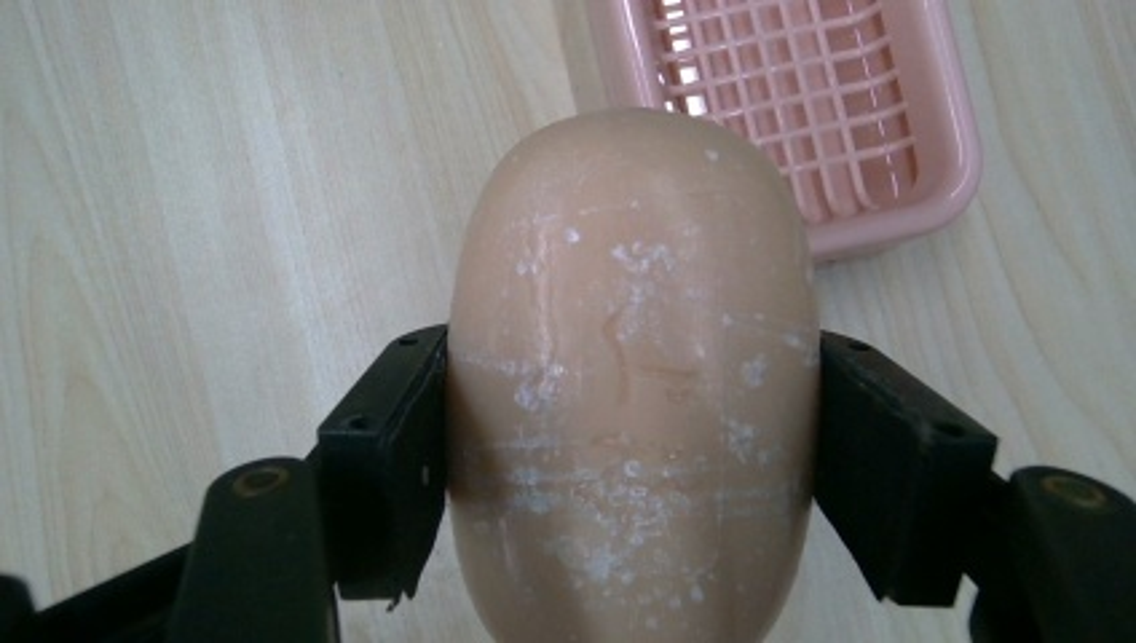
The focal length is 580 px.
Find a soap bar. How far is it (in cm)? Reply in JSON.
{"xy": [633, 381], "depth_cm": 7.1}
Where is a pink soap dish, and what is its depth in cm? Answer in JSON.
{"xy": [826, 76], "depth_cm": 16.8}
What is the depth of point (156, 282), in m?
0.179
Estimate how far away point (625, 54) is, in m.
0.154
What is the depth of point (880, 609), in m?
0.175
